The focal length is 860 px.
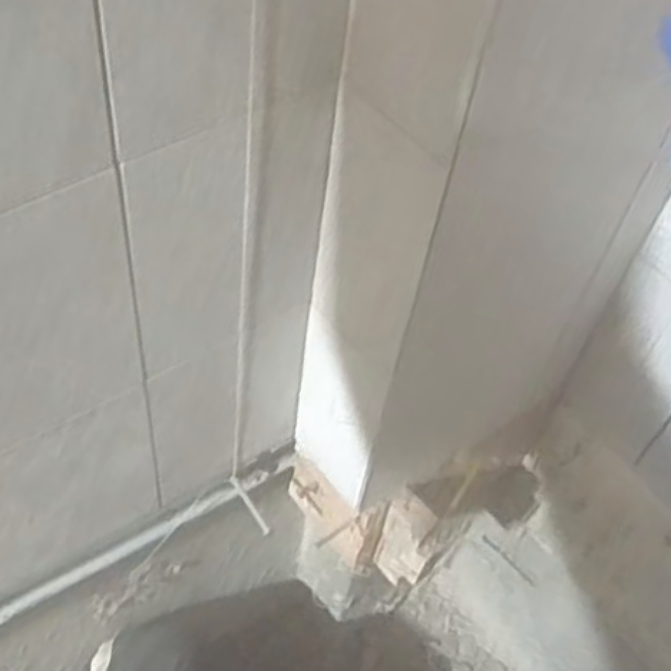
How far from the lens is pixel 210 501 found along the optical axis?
24.30 inches

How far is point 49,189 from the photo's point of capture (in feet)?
1.108

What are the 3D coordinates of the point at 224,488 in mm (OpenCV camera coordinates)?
(-80, 111, 613)

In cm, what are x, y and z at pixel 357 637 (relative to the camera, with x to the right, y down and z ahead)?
(2.4, 32.1, 90.2)

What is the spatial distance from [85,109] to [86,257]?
0.238 ft

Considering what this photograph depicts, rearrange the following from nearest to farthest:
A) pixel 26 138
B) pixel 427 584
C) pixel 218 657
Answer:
pixel 26 138
pixel 218 657
pixel 427 584

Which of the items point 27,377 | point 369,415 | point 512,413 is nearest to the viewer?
point 27,377

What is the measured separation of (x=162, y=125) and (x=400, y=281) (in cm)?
13.9

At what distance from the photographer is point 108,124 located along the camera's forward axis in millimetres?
336

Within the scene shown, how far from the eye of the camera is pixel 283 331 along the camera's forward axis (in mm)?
520

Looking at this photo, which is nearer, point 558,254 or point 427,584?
point 558,254

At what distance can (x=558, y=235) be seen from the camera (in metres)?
0.470

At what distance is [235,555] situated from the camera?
0.761 m

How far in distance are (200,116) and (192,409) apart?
7.96 inches

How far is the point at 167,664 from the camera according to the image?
0.662 metres

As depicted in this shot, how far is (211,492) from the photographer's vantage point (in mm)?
610

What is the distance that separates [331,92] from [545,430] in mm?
368

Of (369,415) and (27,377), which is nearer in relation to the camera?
(27,377)

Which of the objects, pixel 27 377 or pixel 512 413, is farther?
pixel 512 413

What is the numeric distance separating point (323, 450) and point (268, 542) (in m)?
0.251

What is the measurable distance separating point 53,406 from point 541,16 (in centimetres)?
27.7

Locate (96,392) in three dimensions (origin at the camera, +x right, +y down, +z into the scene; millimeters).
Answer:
(-126, 30, 442)

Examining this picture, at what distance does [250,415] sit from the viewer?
55.8 cm
